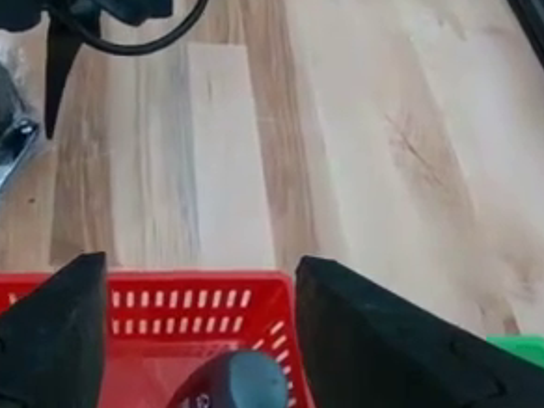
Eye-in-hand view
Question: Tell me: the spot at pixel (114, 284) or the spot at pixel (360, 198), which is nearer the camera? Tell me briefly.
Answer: Should be the spot at pixel (114, 284).

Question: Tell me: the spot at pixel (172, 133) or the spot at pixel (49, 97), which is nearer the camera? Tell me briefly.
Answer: Should be the spot at pixel (49, 97).

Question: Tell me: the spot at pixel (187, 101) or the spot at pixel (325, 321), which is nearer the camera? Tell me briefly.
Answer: Should be the spot at pixel (325, 321).

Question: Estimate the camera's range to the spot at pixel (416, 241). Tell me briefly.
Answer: Close to 39.0 cm.

